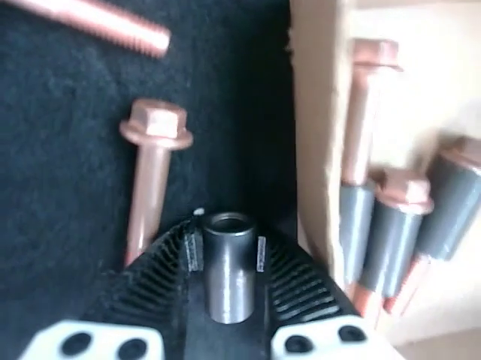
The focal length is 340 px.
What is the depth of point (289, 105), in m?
0.131
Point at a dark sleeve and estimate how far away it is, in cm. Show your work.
Location: (227, 274)
Endpoints: (232, 212), (238, 323)
Span in pixels = sqrt((238 - 232)^2 + (323 - 212)^2) = 111 px
True span ≈ 4.1 cm
Distance = focal length * true span / span in pixels = 340 * 4.1 / 111 = 12.6 cm
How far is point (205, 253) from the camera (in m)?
0.122
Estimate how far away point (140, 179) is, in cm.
11.5
